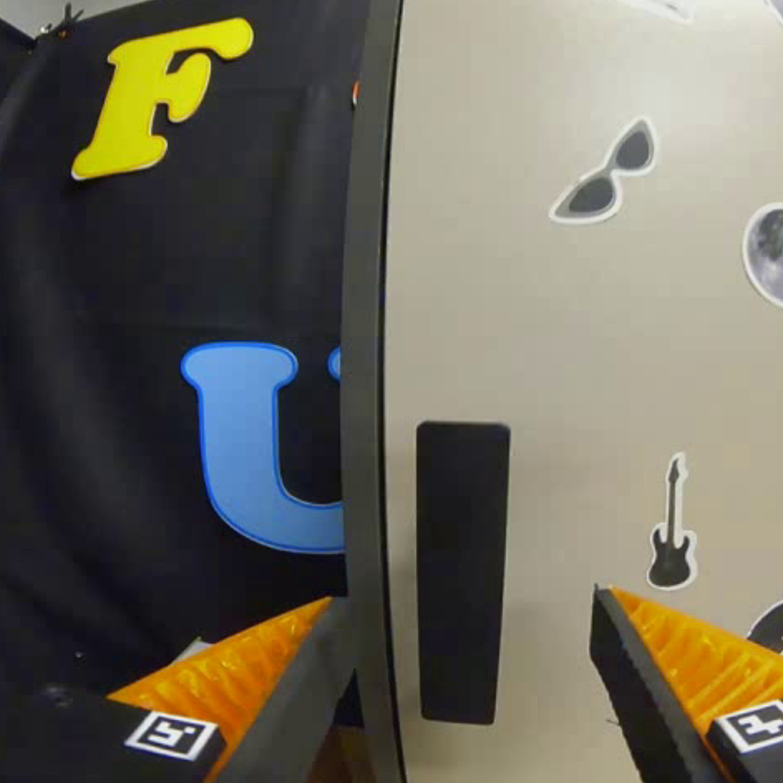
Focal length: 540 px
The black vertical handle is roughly 32mm across.
